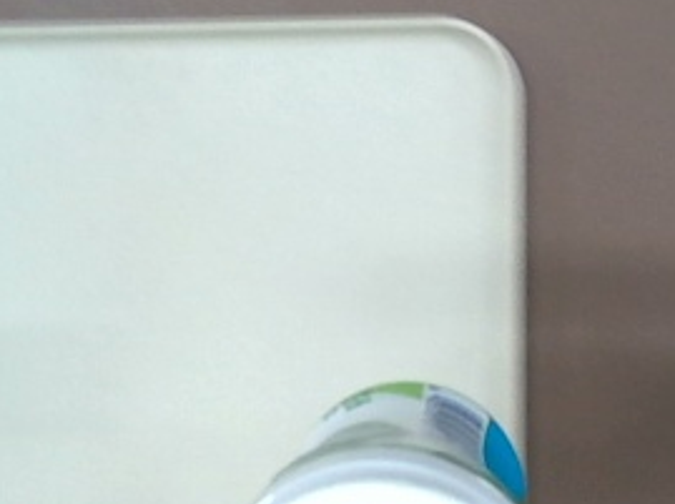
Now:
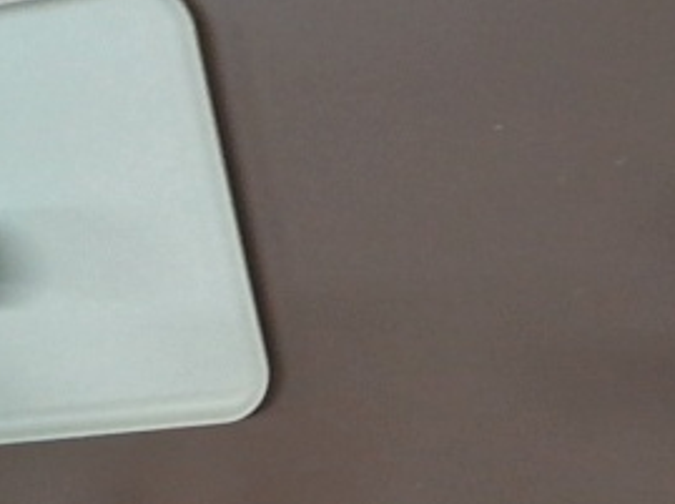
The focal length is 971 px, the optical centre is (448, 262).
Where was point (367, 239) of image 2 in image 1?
[668, 378]
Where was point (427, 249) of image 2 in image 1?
out of view
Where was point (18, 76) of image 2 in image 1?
[261, 121]
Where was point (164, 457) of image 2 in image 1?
out of view
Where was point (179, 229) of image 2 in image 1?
[433, 338]
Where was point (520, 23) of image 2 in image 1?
out of view
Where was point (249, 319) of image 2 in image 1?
hidden
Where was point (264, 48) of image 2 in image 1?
[591, 132]
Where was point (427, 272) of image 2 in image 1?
out of view
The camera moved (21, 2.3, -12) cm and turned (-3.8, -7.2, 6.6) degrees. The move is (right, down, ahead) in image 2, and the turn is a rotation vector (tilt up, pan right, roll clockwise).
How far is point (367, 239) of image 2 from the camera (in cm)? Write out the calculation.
Match in image 1: (668, 378)
Lens distortion: small
With the camera's turn undone = (668, 378) rotated by (3.8, 7.2, -6.6) degrees = (808, 282)
Shift in x = 808 - 367 = 441 px
Pixels from centre = 808 - 448 = 360 px
Depth = (focal length × move right - pixels from centre × move ahead) / shift = (971 × 21 - 360 × (-12)) / 441 = (20391 - (-4320)) / 441 = 24711 / 441 = 56.0 cm
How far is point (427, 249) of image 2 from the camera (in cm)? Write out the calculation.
Match in image 1: out of view, so can't triangulate
Depth by eye ≈ 55.7 cm
